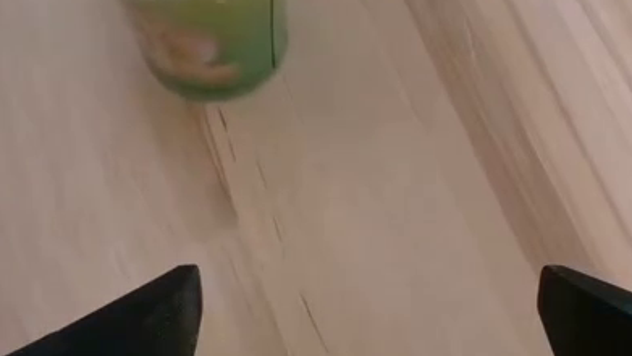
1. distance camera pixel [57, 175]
22.5 cm.
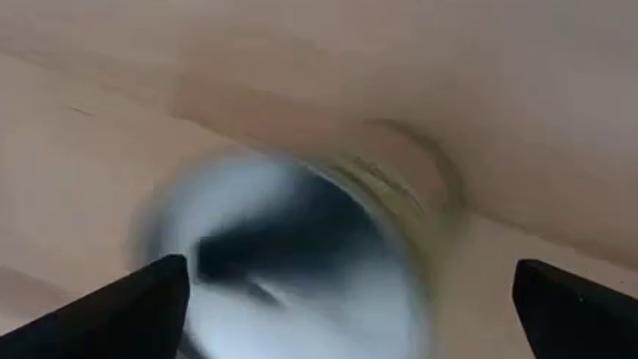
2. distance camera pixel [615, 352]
7.6 cm.
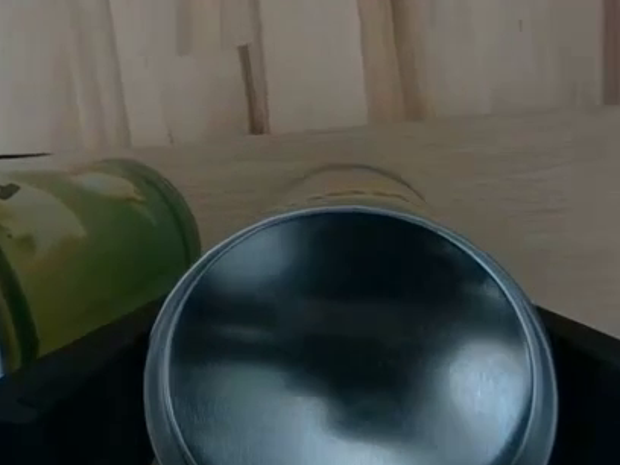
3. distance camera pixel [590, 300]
16.6 cm.
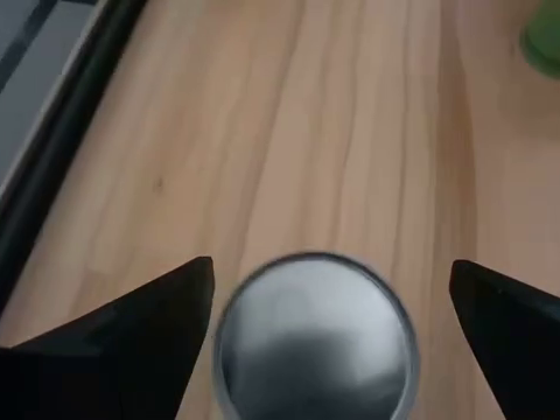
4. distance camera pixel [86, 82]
28.4 cm.
